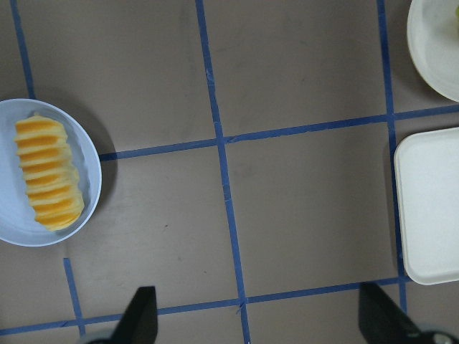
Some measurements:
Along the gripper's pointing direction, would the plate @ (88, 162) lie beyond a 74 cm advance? nope
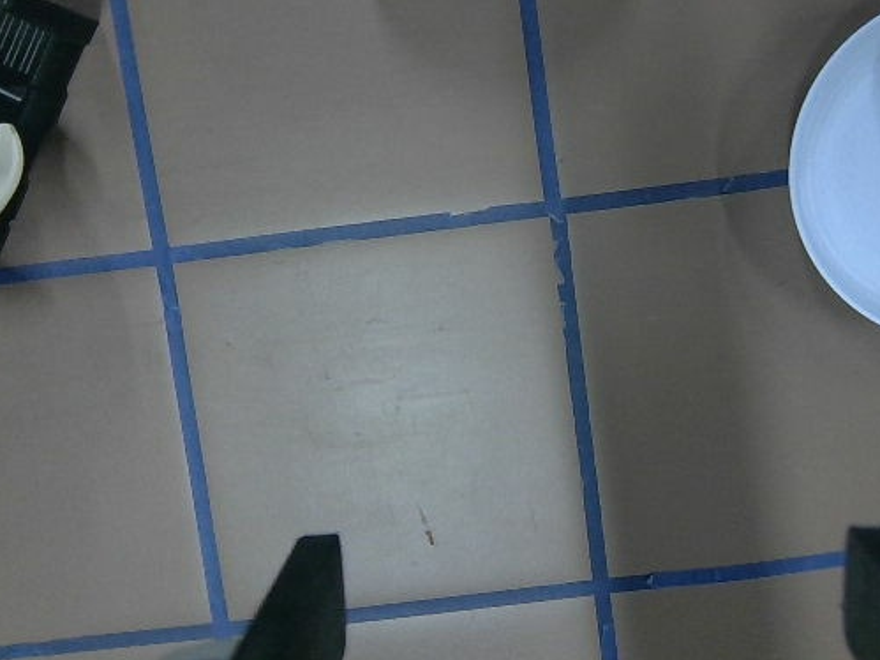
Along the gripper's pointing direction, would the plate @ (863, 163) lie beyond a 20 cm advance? yep
